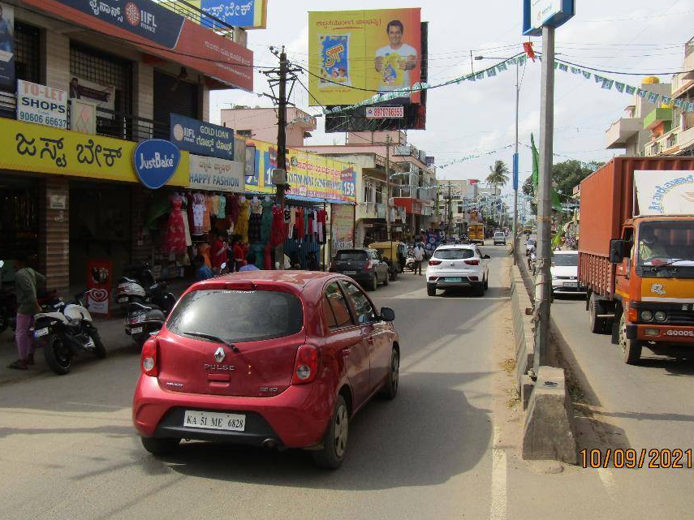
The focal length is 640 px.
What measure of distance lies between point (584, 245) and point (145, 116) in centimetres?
1163

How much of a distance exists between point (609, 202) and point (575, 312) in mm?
6281

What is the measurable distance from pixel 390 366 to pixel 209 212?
35.7ft

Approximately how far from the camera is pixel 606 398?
7.62 meters

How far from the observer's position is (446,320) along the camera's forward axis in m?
15.1

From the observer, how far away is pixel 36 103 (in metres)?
12.0

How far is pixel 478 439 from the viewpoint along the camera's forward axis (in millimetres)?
6110

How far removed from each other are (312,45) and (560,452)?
37685 millimetres

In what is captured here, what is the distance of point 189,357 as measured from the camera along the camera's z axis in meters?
5.05

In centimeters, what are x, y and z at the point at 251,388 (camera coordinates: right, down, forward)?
(-73, 98, 489)

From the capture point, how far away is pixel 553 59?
7.34m

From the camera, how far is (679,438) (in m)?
6.08

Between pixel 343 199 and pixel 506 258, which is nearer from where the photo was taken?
pixel 343 199

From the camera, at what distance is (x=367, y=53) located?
38.4 metres

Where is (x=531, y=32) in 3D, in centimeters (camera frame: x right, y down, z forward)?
(222, -274, 765)

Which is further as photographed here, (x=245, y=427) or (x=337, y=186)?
(x=337, y=186)

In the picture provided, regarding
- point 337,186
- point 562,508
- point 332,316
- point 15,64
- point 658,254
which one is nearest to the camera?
point 562,508

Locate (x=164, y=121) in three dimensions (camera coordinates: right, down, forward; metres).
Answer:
(-5.17, -3.93, 18.13)

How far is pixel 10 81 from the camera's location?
40.0 feet

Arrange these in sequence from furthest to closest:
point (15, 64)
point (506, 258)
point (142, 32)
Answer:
1. point (506, 258)
2. point (142, 32)
3. point (15, 64)

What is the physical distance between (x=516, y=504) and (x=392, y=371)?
10.0 feet

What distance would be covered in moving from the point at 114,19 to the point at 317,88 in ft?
83.3
